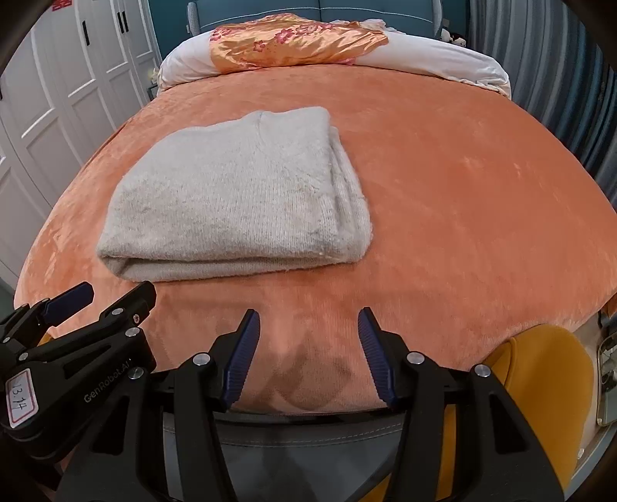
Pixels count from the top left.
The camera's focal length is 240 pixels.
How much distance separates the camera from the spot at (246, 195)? 172 mm
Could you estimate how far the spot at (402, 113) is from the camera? 392 mm
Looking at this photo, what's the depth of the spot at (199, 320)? 174 mm
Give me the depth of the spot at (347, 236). 161 mm
